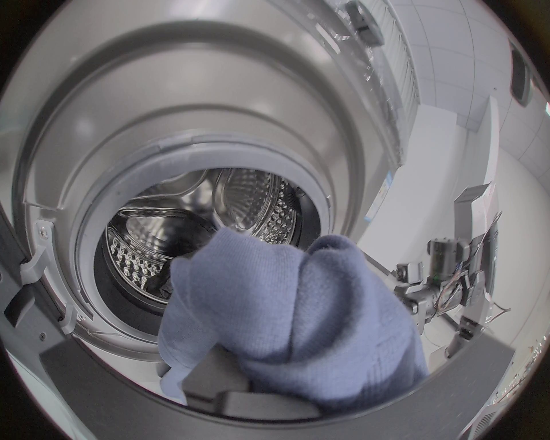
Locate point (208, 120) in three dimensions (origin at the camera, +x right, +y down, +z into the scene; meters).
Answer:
(-0.039, -0.059, 0.074)

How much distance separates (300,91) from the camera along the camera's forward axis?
90 millimetres

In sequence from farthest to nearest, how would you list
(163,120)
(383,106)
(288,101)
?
(383,106)
(288,101)
(163,120)

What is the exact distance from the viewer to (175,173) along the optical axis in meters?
0.072

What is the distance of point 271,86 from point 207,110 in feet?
0.152

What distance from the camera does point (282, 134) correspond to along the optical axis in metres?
0.105

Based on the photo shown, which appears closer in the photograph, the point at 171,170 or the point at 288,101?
the point at 171,170

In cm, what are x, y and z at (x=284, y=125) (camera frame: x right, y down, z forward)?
(0.8, -7.2, 10.1)

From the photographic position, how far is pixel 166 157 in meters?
0.066

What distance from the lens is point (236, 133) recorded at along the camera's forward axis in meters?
0.083

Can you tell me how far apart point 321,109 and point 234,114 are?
0.249ft

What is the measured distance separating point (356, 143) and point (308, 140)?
0.070 metres

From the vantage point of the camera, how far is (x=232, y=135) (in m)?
0.082

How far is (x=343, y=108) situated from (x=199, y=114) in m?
0.122

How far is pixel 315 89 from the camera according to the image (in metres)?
0.092

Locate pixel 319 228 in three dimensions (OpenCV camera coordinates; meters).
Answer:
(0.060, 0.011, 0.193)

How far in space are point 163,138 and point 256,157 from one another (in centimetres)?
5.9

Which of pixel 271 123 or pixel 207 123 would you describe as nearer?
pixel 207 123

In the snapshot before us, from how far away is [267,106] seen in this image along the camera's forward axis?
0.087 metres

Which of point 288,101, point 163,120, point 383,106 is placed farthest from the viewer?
point 383,106

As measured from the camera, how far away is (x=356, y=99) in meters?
0.107

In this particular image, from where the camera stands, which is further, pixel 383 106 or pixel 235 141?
pixel 383 106
